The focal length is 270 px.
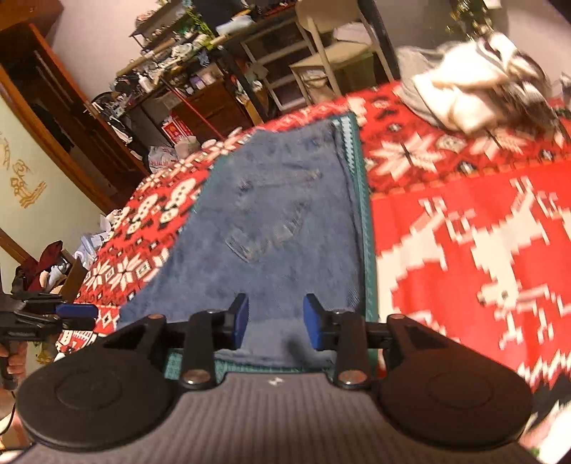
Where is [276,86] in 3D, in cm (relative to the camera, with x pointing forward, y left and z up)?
(177.1, -1.1, 111.5)

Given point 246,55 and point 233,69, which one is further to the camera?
point 246,55

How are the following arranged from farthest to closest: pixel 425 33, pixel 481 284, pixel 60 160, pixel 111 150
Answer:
pixel 111 150
pixel 60 160
pixel 425 33
pixel 481 284

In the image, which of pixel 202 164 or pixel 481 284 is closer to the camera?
pixel 481 284

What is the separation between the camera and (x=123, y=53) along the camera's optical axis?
1.622 metres

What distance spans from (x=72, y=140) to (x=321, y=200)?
125.91 inches

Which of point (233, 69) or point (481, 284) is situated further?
point (233, 69)

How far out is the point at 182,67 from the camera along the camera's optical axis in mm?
1513

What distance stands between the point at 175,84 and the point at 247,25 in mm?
723

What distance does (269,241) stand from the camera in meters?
0.288

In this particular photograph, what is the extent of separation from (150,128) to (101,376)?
273.7cm

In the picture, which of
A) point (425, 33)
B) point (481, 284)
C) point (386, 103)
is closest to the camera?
point (481, 284)

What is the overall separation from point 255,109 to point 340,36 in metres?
0.796

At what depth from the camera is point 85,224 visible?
1.537 m

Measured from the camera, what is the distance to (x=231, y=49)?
1519 mm

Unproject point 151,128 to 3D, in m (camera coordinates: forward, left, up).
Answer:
(2.259, 1.219, 1.051)

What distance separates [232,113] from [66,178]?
1.319 meters

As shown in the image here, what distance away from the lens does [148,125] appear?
7.319 feet

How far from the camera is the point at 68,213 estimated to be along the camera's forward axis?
1.425 meters

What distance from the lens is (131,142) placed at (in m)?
1.947

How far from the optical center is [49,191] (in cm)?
129.4

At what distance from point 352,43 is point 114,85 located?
2049 millimetres

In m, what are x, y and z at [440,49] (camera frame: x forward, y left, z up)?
(0.304, -0.286, 0.322)
